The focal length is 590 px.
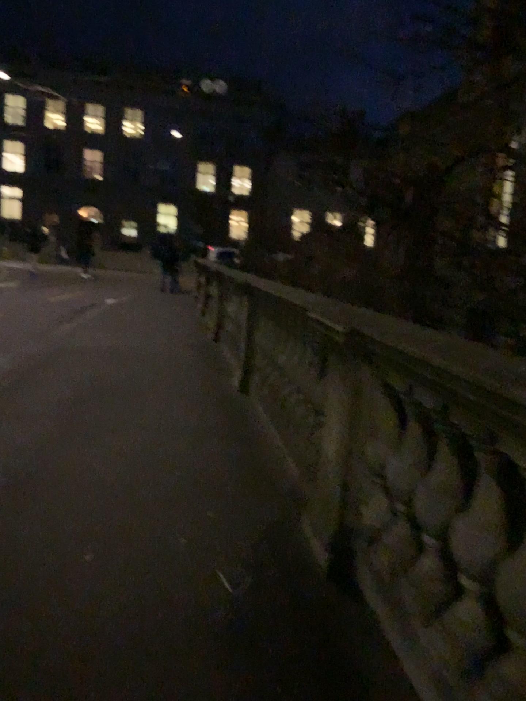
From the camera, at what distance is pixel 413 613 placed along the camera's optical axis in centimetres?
196

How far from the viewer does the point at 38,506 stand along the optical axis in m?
2.97

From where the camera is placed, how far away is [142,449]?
388 cm

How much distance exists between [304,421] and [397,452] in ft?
5.00

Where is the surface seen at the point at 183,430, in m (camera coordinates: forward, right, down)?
(4.36, -0.58, 0.65)

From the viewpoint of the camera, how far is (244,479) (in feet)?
11.4

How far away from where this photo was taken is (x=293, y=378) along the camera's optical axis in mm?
4293

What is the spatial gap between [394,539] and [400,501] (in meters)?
0.15

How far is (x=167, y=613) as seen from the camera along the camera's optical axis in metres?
2.16

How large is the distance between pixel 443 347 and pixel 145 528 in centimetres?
169

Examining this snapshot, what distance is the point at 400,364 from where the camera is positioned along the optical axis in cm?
218

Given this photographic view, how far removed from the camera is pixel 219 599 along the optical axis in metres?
2.25

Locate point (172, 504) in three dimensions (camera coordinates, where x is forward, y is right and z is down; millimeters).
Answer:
(3084, -469, 845)

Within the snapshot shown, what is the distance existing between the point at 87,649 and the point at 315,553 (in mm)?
1078

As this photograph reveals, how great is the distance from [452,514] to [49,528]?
1.85 meters

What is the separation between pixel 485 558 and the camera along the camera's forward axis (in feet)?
5.39

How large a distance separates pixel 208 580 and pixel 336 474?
93 centimetres

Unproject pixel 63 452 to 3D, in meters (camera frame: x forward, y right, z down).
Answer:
(3.78, -1.28, 0.70)
